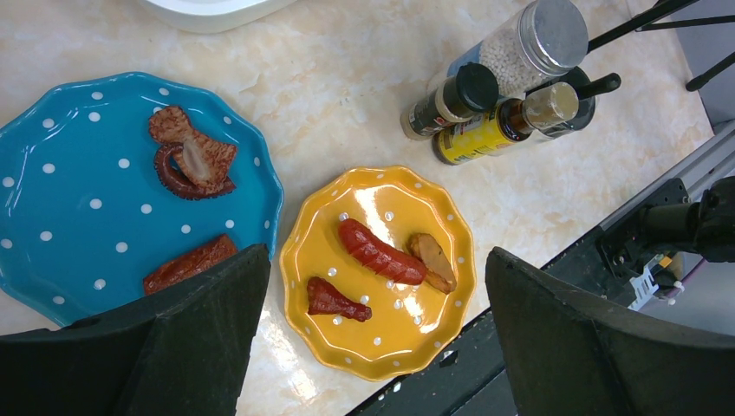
Q: If a grasp were aimed at the exact centre of this view, on which side of the gripper would the jar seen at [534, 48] be, left or right? Return JSON.
A: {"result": "right"}
Q: If this image were projected onto a see-through screen, is the blue plate seen at [95, 224] on the left or right for viewers on the projector's side? Return JSON.
A: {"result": "left"}
Q: From the camera's view, which way would the gold pourer cap seen at [549, 103] have to be slid to move it away from the gripper, left or right? Return JSON.
A: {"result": "right"}
